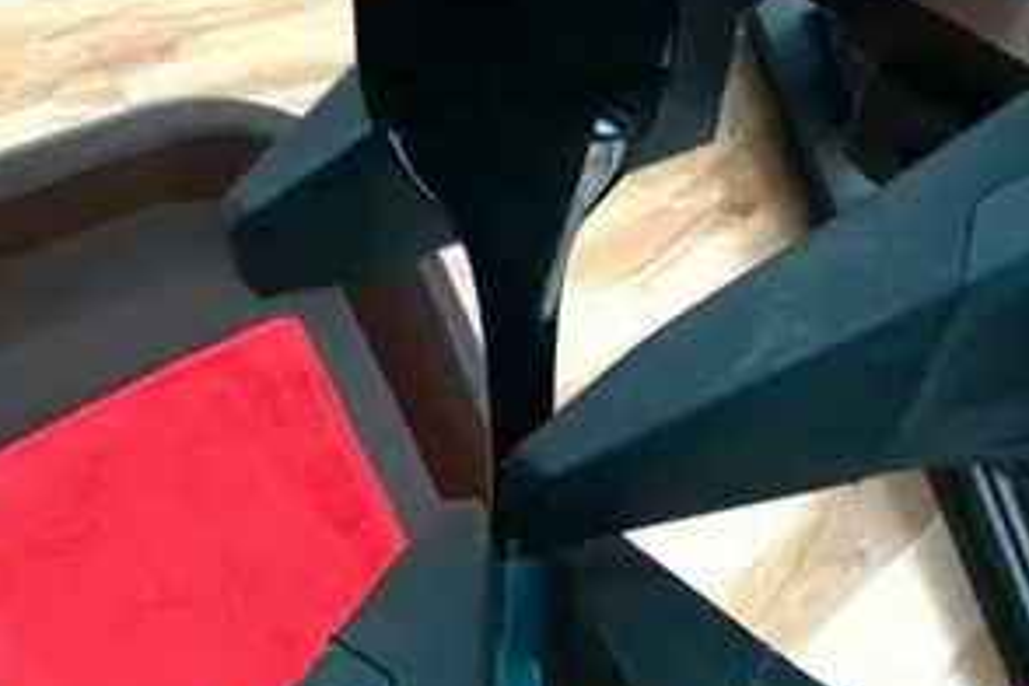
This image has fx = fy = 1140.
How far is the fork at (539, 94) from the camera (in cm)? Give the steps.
Physical span ≈ 2.4 cm
Edges: (365, 94), (659, 94)
Span in the image = 659 - 365 = 294 px
Depth = focal length × physical span / span in the image = 1140 × 2.4 / 294 = 9.3 cm
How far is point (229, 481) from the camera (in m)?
0.28
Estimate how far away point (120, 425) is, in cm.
27.1
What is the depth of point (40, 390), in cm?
26.8
